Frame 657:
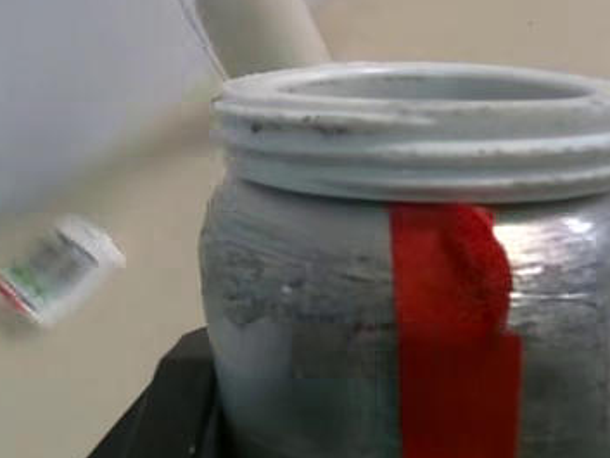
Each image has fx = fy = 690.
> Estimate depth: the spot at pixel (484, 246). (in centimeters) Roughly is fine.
approx. 6 centimeters
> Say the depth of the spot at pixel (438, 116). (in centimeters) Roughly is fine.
approx. 6 centimeters
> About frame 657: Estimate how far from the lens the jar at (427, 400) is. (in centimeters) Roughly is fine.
approx. 6 centimeters
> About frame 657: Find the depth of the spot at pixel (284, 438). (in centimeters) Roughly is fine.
approx. 6 centimeters
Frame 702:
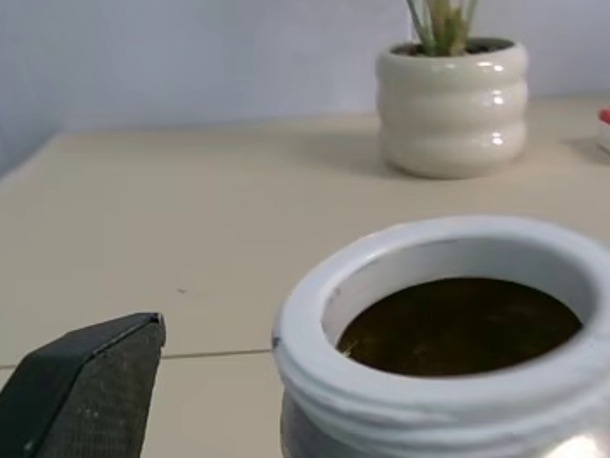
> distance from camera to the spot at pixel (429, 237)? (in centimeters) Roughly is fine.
approx. 9 centimeters
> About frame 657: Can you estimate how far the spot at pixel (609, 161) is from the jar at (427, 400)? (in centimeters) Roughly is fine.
approx. 3 centimeters
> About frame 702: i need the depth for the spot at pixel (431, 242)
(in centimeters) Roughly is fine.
approx. 9 centimeters
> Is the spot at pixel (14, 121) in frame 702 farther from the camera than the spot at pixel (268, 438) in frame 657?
yes
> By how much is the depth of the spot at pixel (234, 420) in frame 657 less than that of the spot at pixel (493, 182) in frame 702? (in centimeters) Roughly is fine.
35 centimeters
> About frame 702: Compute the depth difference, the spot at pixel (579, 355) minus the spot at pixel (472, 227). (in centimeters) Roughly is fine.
approx. -2 centimeters
